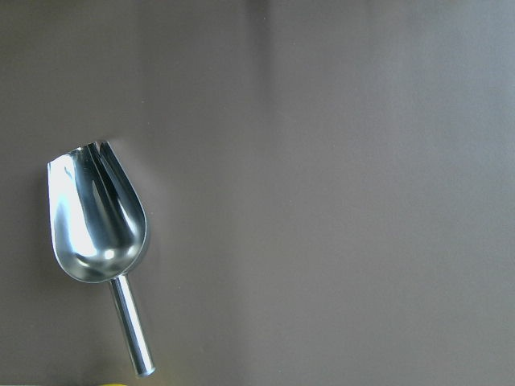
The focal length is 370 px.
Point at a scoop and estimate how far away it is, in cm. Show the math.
Position in the image: (99, 225)
Edge pixels: (60, 265), (141, 257)
Apparent size = √((141 - 60)² + (265 - 257)²) = 81 px
Physical size ≈ 7.8 cm
Depth = focal length × physical size / apparent size = 370 × 7.8 / 81 = 35.6 cm
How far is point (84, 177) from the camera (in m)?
0.38
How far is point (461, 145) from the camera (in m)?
0.37
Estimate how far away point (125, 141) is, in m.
0.39
